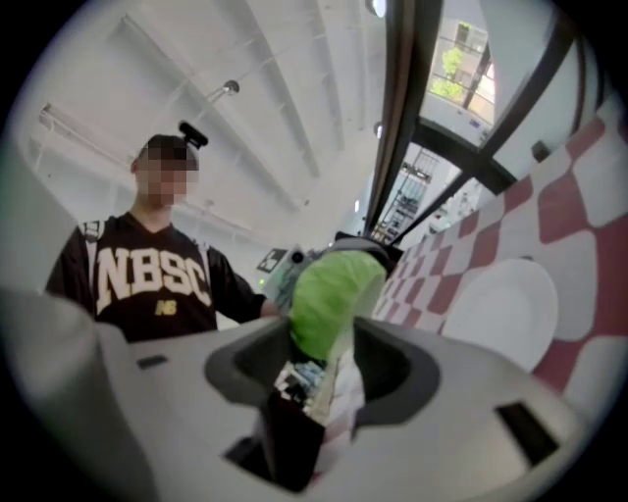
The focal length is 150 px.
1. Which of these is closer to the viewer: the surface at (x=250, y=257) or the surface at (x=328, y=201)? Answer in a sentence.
Between the surface at (x=250, y=257) and the surface at (x=328, y=201), the one more in the foreground is the surface at (x=250, y=257).
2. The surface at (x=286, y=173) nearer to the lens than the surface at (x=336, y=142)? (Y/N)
Y
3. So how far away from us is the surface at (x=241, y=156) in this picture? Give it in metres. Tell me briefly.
The depth at the surface at (x=241, y=156) is 2.53 m.
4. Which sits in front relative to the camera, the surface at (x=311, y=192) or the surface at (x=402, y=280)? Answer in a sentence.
The surface at (x=311, y=192) and the surface at (x=402, y=280) differ in depth, and the closer of them is the surface at (x=402, y=280).
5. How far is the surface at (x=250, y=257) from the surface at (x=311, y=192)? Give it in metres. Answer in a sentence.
The surface at (x=311, y=192) lies at a distance from the surface at (x=250, y=257) of about 3.02 m.
